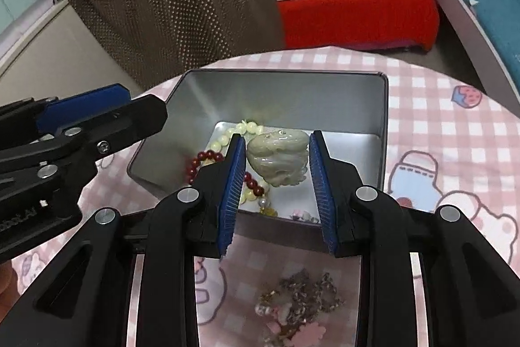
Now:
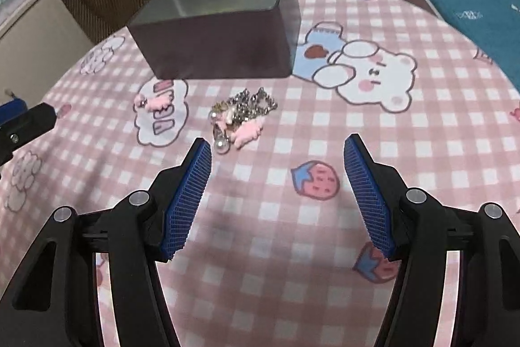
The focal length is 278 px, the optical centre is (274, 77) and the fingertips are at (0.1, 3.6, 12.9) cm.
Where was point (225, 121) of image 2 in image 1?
[279, 321]
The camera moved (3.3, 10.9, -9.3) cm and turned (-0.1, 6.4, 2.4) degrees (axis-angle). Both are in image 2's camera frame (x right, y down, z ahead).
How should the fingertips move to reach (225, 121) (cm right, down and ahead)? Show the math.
In image 1: (279, 321)
Lens distortion: too large to triangulate
Estimated depth: about 21.2 cm
Right of the camera = (x - centre x) * depth / focal length = (225 - 274) * 21.2 / 278 = -3.7 cm
Down from the camera = (y - centre y) * depth / focal length = (121 - 77) * 21.2 / 278 = 3.4 cm
Offset = (right, down, depth) - fingertips = (-3.7, 3.4, 21.2) - (0.1, 3.6, 12.9) = (-3.8, -0.2, 8.3) cm
Between the fingers? no
